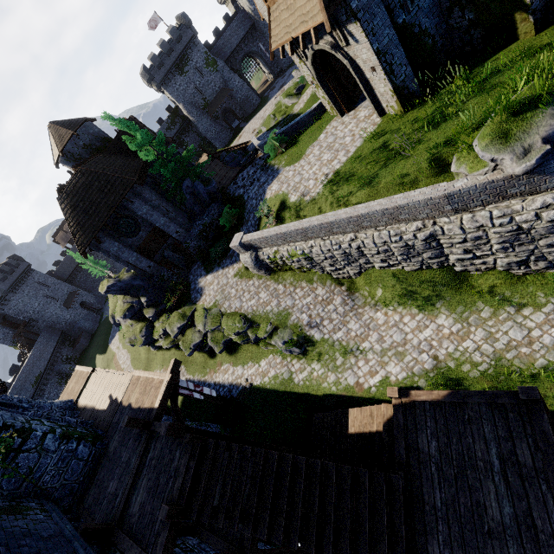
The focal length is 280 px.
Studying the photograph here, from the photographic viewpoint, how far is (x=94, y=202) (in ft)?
66.1

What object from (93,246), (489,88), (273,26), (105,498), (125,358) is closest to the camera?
(489,88)

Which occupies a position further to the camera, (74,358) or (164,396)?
(74,358)

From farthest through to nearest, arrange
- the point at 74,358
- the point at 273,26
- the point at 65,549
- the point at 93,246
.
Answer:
the point at 74,358 > the point at 93,246 > the point at 273,26 > the point at 65,549

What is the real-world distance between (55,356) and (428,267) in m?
56.7

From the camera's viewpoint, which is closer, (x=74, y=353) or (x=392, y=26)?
(x=392, y=26)

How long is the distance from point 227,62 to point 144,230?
46937mm

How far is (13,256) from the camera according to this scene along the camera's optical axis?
5072cm

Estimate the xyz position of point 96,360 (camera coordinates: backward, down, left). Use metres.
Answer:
(-41.44, 12.50, 27.00)

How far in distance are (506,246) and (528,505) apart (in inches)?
272

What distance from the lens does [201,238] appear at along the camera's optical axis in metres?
23.4

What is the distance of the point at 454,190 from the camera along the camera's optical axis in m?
8.36

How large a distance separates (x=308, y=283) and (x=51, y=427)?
44.7ft

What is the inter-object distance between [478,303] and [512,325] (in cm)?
122

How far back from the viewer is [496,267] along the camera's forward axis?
9.91 m

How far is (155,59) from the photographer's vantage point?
4484cm

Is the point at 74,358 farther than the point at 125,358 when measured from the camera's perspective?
Yes

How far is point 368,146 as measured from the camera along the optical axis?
12555 millimetres

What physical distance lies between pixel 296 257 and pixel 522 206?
935 cm

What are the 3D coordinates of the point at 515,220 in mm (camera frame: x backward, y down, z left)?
(-8125, -1663, -6995)

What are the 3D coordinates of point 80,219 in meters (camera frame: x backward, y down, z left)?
(-20.41, -4.24, 14.44)

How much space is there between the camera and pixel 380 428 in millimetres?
8164

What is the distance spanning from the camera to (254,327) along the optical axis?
673 inches
